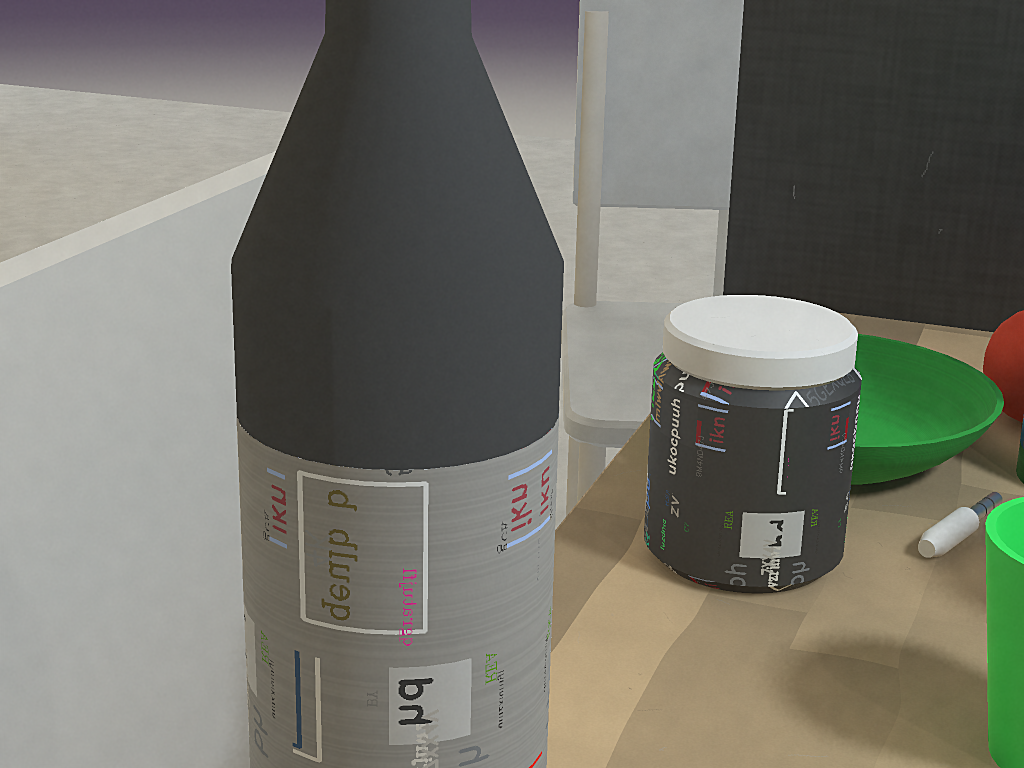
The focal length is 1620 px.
the jar @ column 752, row 442 width	3.0 inches
est. length of the jar @ column 752, row 442	4.7 inches
